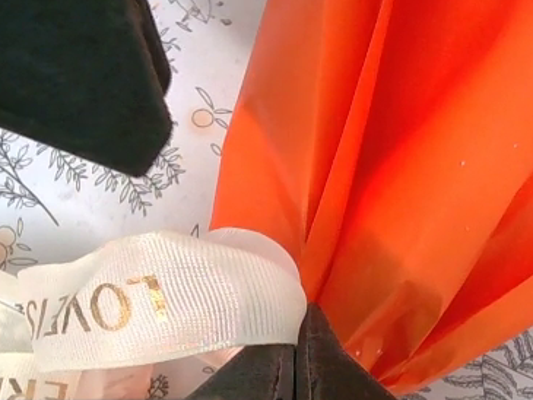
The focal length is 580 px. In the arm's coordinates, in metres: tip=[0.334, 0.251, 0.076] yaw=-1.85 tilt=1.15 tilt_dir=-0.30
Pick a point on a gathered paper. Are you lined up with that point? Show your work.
Gathered paper: pixel (522, 114)
Spot straight below the gripper: (298, 315)
Offset right in the picture ~ 0.057 m
Offset up in the picture ~ 0.049 m
Picture right, in the arm's axes = (cos(yaw), sin(yaw)) = (cos(-1.85), sin(-1.85)) = (-0.276, -0.961)
Picture up, in the arm's axes = (-sin(yaw), cos(yaw)) = (0.961, -0.276)
Move = offset right * picture right + offset up * picture up = 0.057 * (-0.276, -0.961) + 0.049 * (0.961, -0.276) = (0.031, -0.068) m
Goal = tip + move = (0.334, 0.251) + (0.031, -0.068) = (0.365, 0.183) m
Length of the move = sqrt(0.031**2 + (-0.068)**2) = 0.075 m
Lined up (within 0.02 m)? 0.075 >= 0.02, so no
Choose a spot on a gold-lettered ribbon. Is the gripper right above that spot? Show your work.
Gold-lettered ribbon: pixel (156, 304)
Spot straight below the gripper: (298, 315)
Offset right in the picture ~ -0.028 m
Offset up in the picture ~ -0.005 m
Picture right, in the arm's axes = (cos(yaw), sin(yaw)) = (cos(-1.85), sin(-1.85)) = (-0.276, -0.961)
Picture up, in the arm's axes = (-sin(yaw), cos(yaw)) = (0.961, -0.276)
Move = offset right * picture right + offset up * picture up = -0.028 * (-0.276, -0.961) + (-0.005) * (0.961, -0.276) = (0.003, 0.028) m
Goal = tip + move = (0.334, 0.251) + (0.003, 0.028) = (0.337, 0.279) m
Length of the move = sqrt(0.003**2 + 0.028**2) = 0.028 m
Lined up (within 0.02 m)? 0.028 >= 0.02, so no
